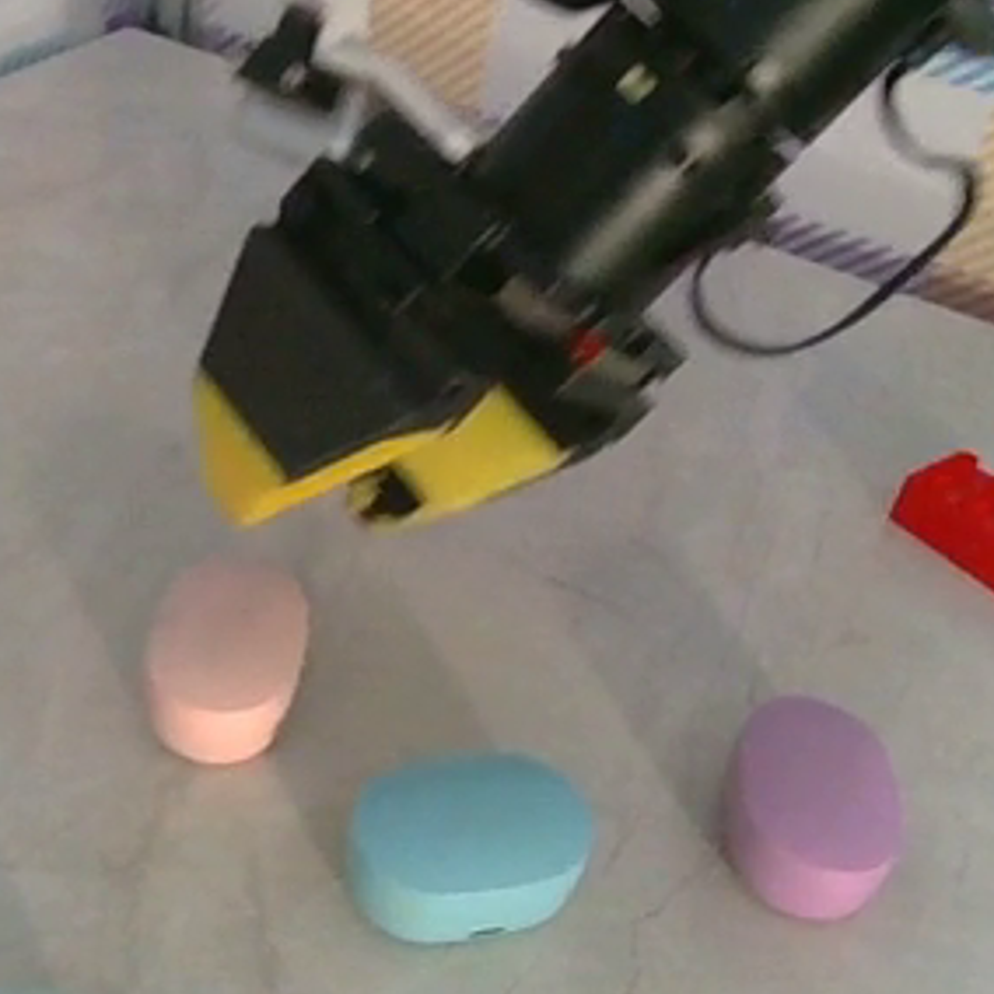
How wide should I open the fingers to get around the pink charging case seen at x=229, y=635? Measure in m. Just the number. 0.040
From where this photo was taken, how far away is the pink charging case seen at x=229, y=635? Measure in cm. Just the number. 36.3
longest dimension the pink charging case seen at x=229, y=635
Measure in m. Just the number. 0.057
